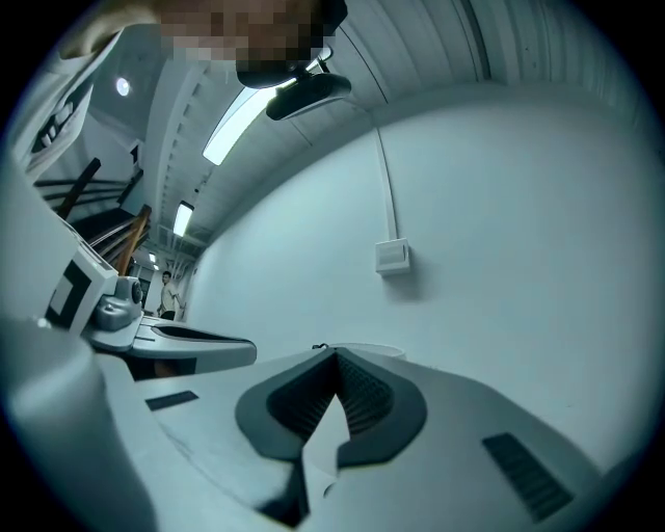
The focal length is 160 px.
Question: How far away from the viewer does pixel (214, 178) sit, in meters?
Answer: about 1.480 m

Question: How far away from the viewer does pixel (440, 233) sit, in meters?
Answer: about 0.375 m

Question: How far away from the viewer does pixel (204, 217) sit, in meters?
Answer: about 2.167 m

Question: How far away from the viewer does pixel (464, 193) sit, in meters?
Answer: about 0.359 m

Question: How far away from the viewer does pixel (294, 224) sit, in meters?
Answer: about 0.806 m

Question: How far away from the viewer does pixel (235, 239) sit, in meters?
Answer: about 1.400 m

